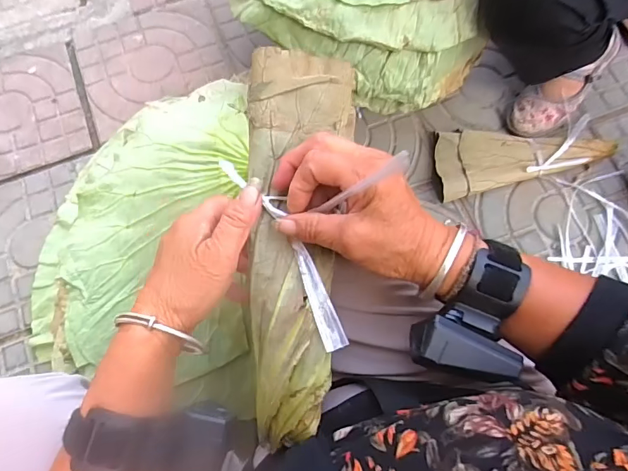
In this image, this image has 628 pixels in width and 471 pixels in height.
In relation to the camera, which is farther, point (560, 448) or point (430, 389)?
point (430, 389)

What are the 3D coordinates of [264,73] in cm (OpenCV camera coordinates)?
(-3.8, -12.6, 33.5)

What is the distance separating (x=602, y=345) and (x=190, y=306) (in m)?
0.26

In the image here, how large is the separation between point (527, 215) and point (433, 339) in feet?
1.92

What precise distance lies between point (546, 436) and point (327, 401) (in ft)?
0.53

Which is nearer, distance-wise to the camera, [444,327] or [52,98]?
[444,327]

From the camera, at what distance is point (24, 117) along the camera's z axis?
0.85 metres

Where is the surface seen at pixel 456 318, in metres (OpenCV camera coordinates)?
(0.096, 0.056, 0.295)

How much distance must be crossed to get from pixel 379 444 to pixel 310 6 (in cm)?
51.8

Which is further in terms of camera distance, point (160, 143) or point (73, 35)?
point (73, 35)

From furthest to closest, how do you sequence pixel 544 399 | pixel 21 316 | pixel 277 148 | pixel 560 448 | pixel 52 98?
1. pixel 52 98
2. pixel 21 316
3. pixel 277 148
4. pixel 544 399
5. pixel 560 448

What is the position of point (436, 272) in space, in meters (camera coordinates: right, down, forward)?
(0.081, 0.024, 0.290)

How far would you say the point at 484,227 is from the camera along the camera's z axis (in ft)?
2.57

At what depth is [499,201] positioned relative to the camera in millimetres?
785

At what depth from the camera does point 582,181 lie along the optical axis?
2.558ft

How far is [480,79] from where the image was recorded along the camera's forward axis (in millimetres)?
849

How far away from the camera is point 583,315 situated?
0.27 m

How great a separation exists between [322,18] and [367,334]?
41.9cm

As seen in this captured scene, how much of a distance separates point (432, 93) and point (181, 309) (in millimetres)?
503

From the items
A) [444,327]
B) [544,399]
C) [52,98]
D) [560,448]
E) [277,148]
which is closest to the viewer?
[560,448]

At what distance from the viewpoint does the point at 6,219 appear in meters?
0.78

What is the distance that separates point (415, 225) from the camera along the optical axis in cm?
28.8

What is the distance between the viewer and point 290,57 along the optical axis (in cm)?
33.8
